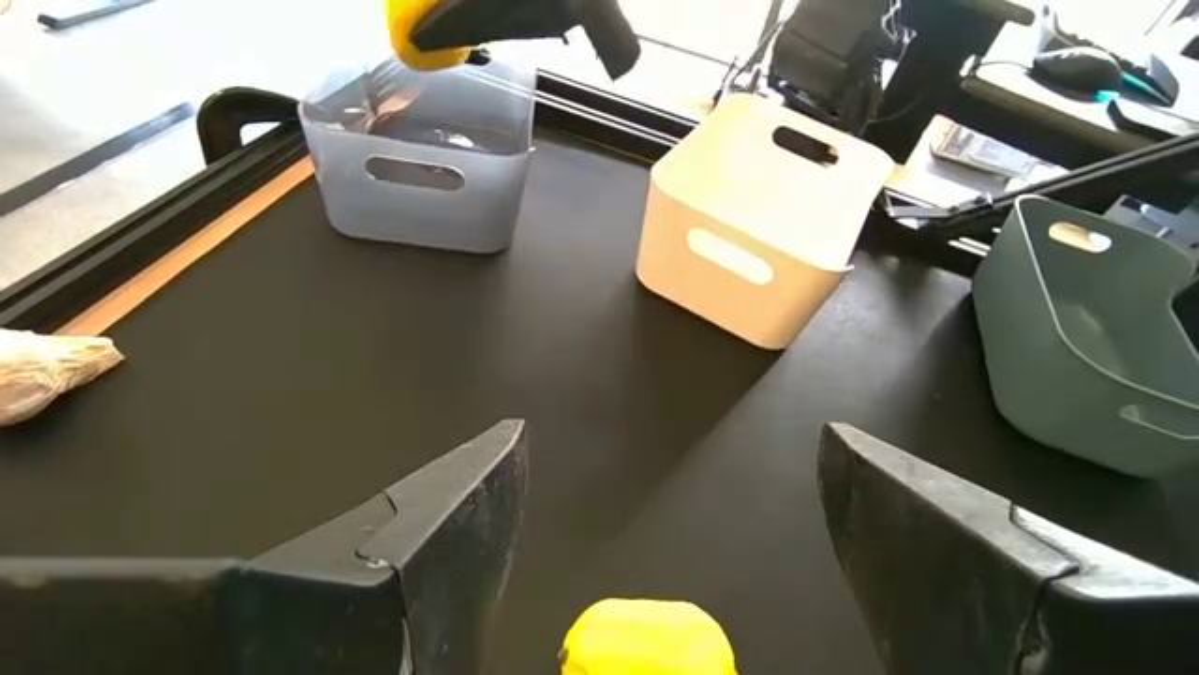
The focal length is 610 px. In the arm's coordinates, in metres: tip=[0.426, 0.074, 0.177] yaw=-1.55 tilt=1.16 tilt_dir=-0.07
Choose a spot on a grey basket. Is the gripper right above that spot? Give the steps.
Grey basket: at (1110, 383)
Going straight down, the gripper lands: below the image
Gap right in the image ≈ 0.303 m
Gap up in the image ≈ 0.165 m
Image right, in the arm's axes = (cos(yaw), sin(yaw)) = (cos(-1.55), sin(-1.55)) = (0.021, -1.000)
Image up, in the arm's axes = (-sin(yaw), cos(yaw)) = (1.000, 0.021)
Move = gap right × image right + gap up × image up = 0.303 × (0.021, -1.000) + 0.165 × (1.000, 0.021) = (0.171, -0.300) m
Target = tip + move = (0.426, 0.074) + (0.171, -0.300) = (0.597, -0.226) m
Distance to move = √(0.171² + (-0.300)²) = 0.345 m
Lined up (within 0.02 m)? 0.345 ≥ 0.02, so no
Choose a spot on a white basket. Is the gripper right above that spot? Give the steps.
White basket: at (769, 259)
Going straight down, the gripper lands: below the image
Gap right in the image ≈ 0.110 m
Gap up in the image ≈ 0.227 m
Image right, in the arm's axes = (cos(yaw), sin(yaw)) = (cos(-1.55), sin(-1.55)) = (0.021, -1.000)
Image up, in the arm's axes = (-sin(yaw), cos(yaw)) = (1.000, 0.021)
Move = gap right × image right + gap up × image up = 0.110 × (0.021, -1.000) + 0.227 × (1.000, 0.021) = (0.229, -0.105) m
Target = tip + move = (0.426, 0.074) + (0.229, -0.105) = (0.655, -0.031) m
Distance to move = √(0.229² + (-0.105)²) = 0.252 m
Lined up (within 0.02 m)? 0.252 ≥ 0.02, so no
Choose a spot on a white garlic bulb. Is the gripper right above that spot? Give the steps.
White garlic bulb: at (51, 364)
Going straight down, the gripper lands: below the image
Gap right in the image ≈ -0.227 m
Gap up in the image ≈ 0.117 m
Image right, in the arm's axes = (cos(yaw), sin(yaw)) = (cos(-1.55), sin(-1.55)) = (0.021, -1.000)
Image up, in the arm's axes = (-sin(yaw), cos(yaw)) = (1.000, 0.021)
Move = gap right × image right + gap up × image up = -0.227 × (0.021, -1.000) + 0.117 × (1.000, 0.021) = (0.112, 0.229) m
Target = tip + move = (0.426, 0.074) + (0.112, 0.229) = (0.538, 0.303) m
Distance to move = √(0.112² + 0.229²) = 0.255 m
Lined up (within 0.02 m)? 0.255 ≥ 0.02, so no
